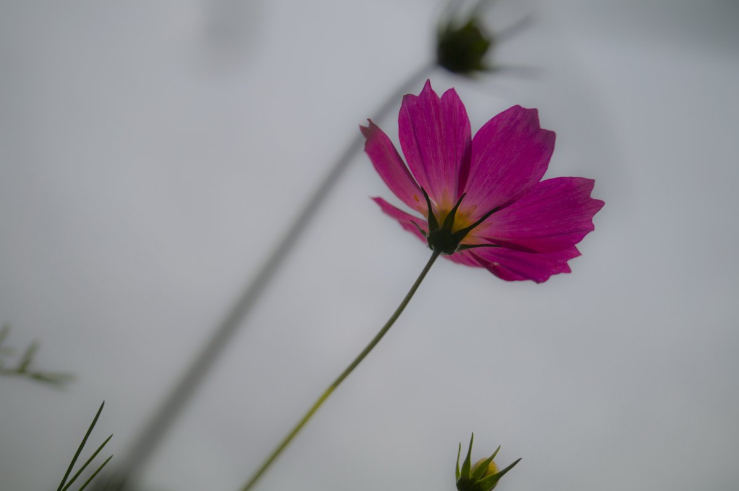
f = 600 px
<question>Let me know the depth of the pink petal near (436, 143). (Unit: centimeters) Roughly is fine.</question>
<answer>16cm</answer>
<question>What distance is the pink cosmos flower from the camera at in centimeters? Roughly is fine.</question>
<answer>16cm</answer>
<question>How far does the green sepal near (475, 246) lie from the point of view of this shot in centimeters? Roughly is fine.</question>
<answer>16cm</answer>
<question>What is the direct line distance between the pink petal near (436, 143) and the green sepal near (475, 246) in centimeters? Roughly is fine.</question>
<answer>3cm</answer>
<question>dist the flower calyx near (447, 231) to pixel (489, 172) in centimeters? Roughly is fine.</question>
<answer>2cm</answer>
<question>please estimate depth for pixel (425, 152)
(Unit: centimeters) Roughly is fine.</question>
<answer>16cm</answer>
